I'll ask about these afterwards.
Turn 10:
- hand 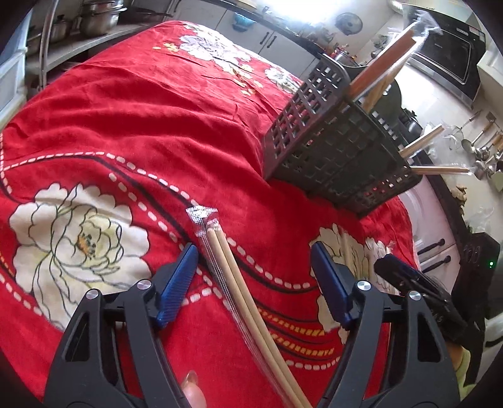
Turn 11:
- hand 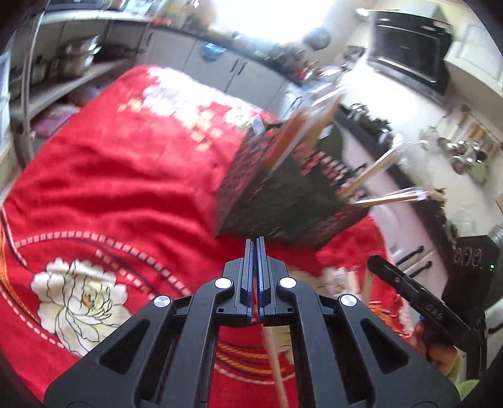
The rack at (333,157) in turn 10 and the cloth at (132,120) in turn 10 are 18.2 cm apart.
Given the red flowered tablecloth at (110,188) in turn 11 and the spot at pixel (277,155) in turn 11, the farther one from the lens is the red flowered tablecloth at (110,188) in turn 11.
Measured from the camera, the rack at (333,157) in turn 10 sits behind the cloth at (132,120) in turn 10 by 3.2 cm.
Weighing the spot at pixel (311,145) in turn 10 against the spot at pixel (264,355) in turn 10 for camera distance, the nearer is the spot at pixel (264,355) in turn 10.
